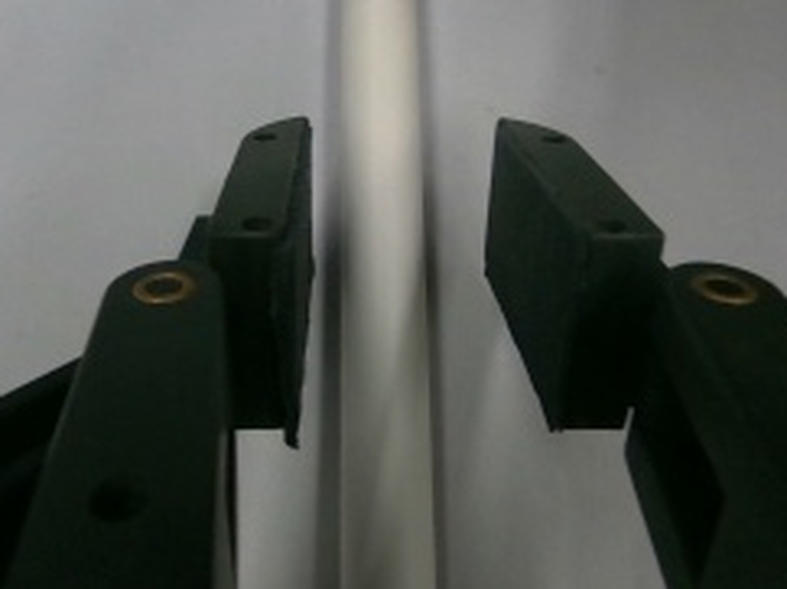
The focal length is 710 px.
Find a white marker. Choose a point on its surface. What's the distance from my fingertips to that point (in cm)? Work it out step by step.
Where the fingertips would meet: at (382, 178), depth ≈ 10.8 cm
White marker: at (388, 395), depth ≈ 9.8 cm
Forward = object depth - fingertip depth = 9.8 - 10.8 = -1.0 cm
Right of the fingertips ≈ 0.0 cm
Down from the fingertips ≈ 3.0 cm
Distance = √(forward² + right² + down²) = √((-1.0)² + 0.0² + 3.0²) = 3.2 cm
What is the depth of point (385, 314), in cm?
10.1
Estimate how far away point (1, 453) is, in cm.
6.5
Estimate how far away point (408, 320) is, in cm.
10.1
